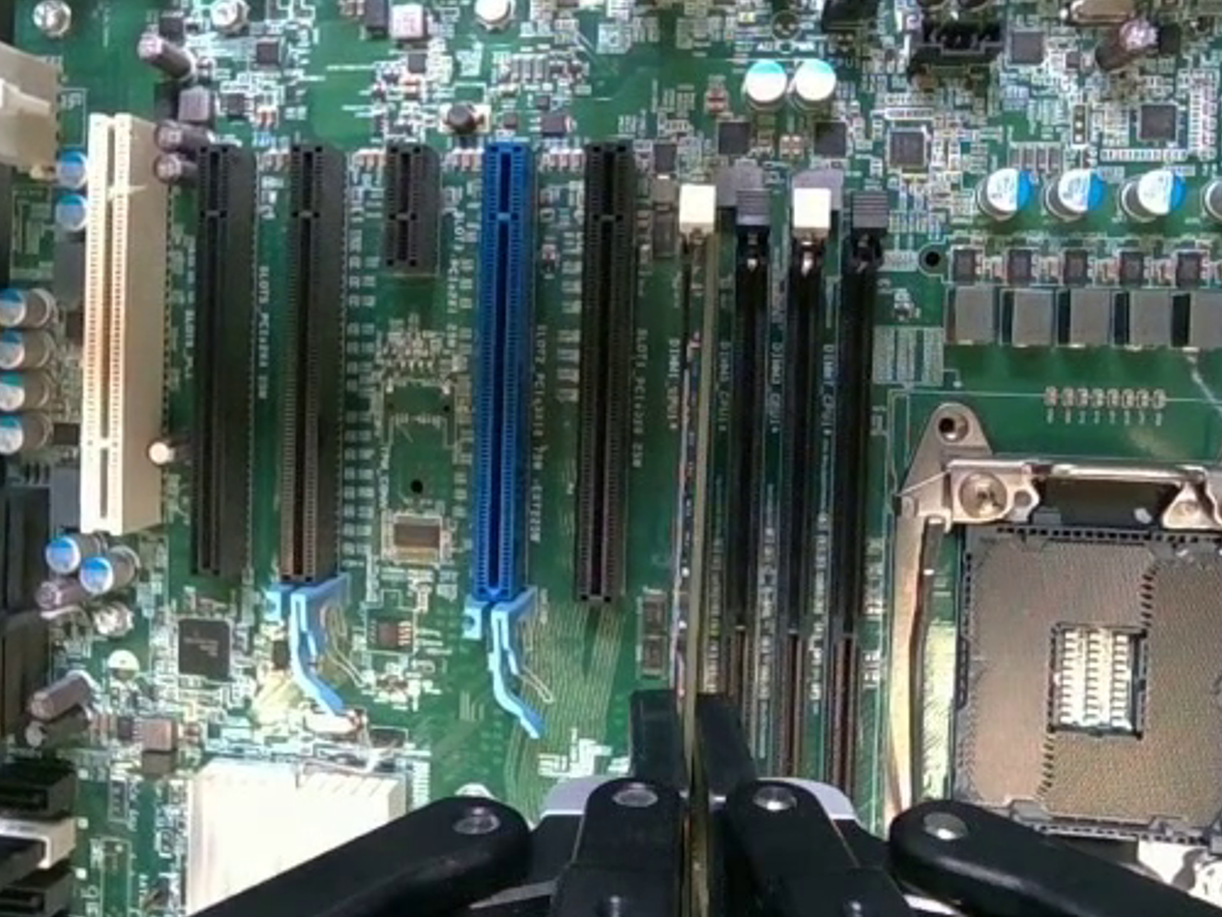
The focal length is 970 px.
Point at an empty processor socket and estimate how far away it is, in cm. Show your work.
Pixel: (1098, 666)
Opposite edges: (1090, 831), (1108, 529)
Apparent size = √((1108 − 1090)² + (831 − 529)²) = 303 px
Actual size ≈ 5.8 cm
Distance from the camera = focal length × actual size / apparent size = 970 × 5.8 / 303 = 18.6 cm
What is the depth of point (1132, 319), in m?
0.177
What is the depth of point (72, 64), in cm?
21.1
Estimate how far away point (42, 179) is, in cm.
21.1
